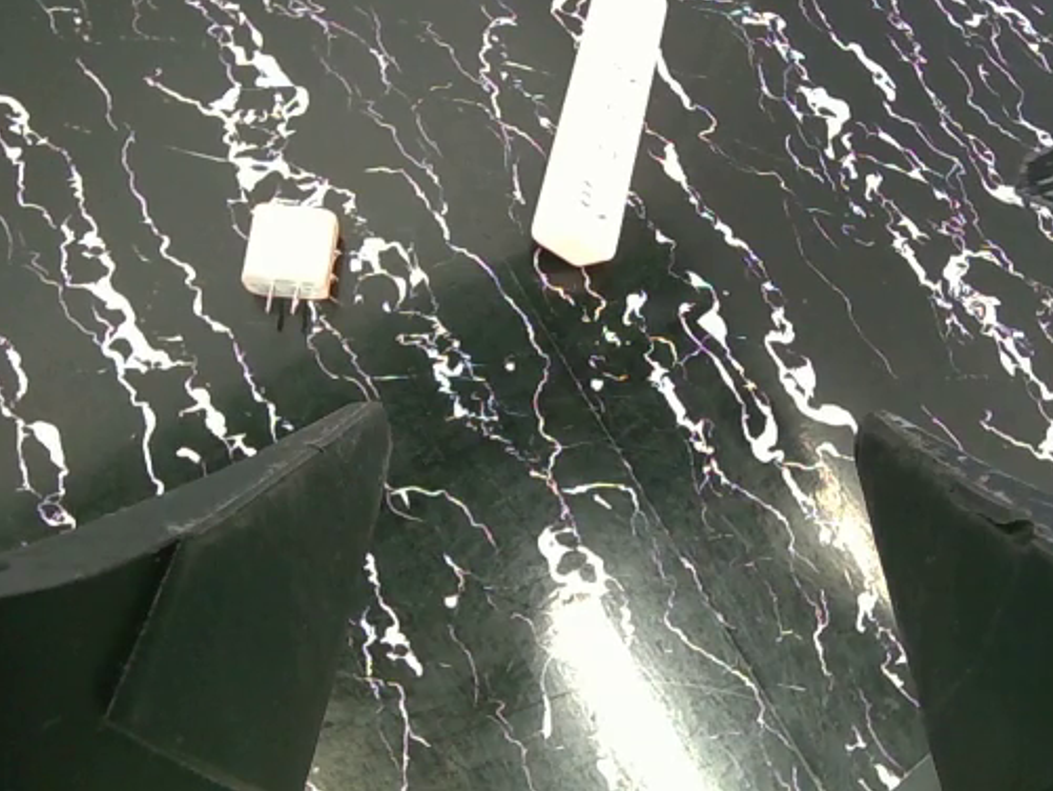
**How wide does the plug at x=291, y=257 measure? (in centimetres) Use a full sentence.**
A grasp on the plug at x=291, y=257 requires a jaw opening of about 4.5 cm.

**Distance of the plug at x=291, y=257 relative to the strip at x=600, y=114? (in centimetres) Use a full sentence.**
The direct distance between the strip at x=600, y=114 and the plug at x=291, y=257 works out to 19.3 cm.

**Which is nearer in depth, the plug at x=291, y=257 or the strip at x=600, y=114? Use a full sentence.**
Of the plug at x=291, y=257 and the strip at x=600, y=114, nearest the camera position is the plug.

